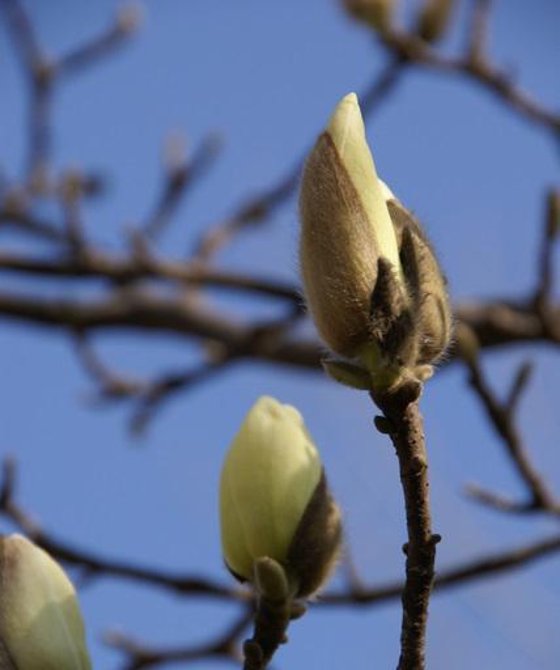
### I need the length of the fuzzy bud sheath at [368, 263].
55 millimeters

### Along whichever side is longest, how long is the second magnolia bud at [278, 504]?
42 millimeters

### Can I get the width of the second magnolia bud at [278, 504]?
23 millimeters

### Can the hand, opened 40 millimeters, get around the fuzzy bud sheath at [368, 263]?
Yes

